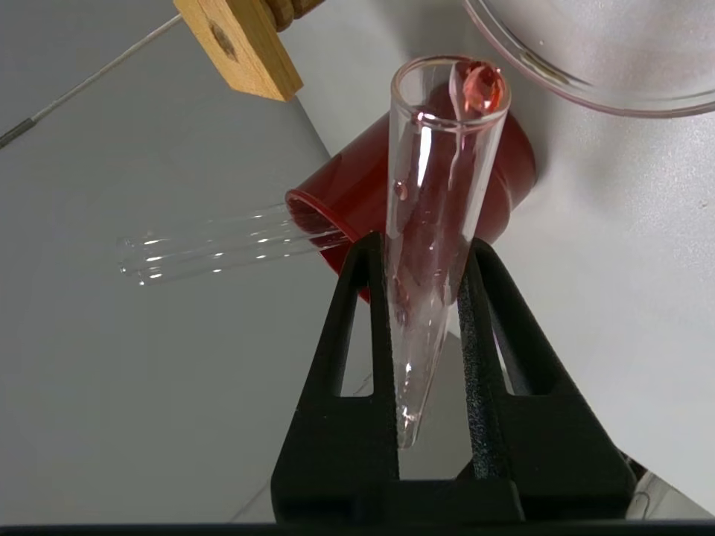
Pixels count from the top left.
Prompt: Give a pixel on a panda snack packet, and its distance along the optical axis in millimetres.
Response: This photo doesn't show any panda snack packet.

